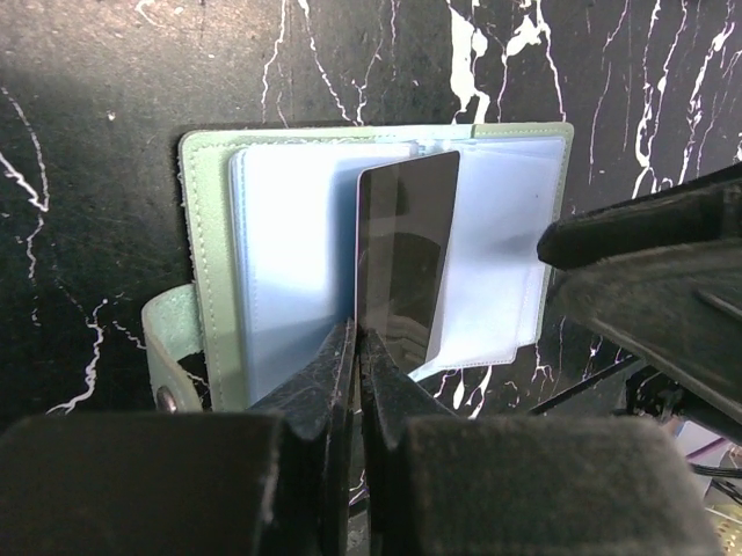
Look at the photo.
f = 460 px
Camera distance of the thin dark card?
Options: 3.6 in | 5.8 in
5.8 in
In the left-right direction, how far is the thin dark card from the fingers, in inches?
Right by 0.6 in.
